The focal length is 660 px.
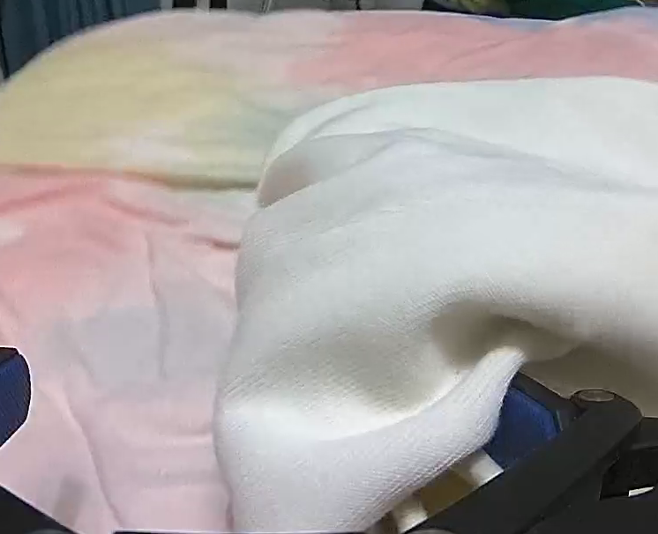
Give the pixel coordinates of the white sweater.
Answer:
(542,253)

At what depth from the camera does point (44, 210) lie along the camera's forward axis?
0.350 metres

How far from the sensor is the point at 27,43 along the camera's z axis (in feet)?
6.012

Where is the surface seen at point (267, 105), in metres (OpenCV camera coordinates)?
(-0.046, -0.124, 0.502)

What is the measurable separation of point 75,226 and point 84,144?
0.116m

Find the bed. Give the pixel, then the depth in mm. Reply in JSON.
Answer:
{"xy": [25, 253], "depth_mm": 314}

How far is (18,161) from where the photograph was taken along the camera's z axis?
1.346 ft

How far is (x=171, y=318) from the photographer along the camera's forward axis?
0.272m

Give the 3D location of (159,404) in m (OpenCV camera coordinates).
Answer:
(-0.061, 0.051, 0.235)

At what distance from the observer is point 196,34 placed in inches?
23.61

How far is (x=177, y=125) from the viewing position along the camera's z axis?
1.518 feet

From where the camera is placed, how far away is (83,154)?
41.4cm

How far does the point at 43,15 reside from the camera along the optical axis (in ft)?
5.889
